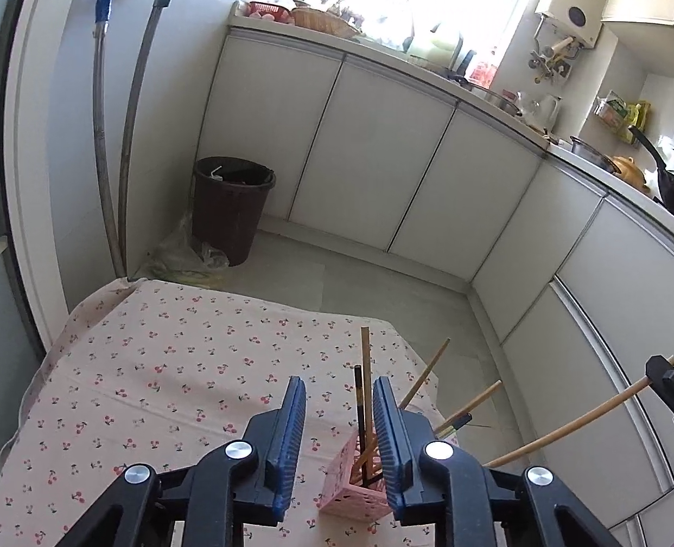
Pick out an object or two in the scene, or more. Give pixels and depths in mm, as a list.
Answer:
- cherry-print tablecloth [151,385]: 368 mm

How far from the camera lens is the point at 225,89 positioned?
956mm

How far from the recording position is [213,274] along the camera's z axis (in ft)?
3.07

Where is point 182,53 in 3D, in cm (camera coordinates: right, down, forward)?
(-39.9, -58.5, 66.4)

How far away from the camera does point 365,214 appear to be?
4.001 ft

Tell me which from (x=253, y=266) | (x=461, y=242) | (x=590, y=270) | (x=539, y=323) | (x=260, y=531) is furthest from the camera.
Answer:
(x=461, y=242)

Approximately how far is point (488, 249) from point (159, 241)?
1226 millimetres

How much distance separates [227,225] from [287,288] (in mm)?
282

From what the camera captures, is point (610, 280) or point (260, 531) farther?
point (610, 280)

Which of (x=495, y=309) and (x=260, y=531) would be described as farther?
(x=495, y=309)

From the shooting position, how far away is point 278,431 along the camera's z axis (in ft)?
0.28

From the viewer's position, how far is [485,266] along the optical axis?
129.2cm

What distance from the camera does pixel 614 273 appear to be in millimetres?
648

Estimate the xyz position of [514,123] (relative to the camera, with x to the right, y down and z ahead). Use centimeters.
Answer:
(61.5, -54.3, 97.8)

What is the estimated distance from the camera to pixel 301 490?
0.33 meters

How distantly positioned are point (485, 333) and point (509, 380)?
25.7 centimetres

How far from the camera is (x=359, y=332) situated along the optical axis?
0.59 meters

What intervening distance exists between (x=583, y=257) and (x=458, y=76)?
0.88m
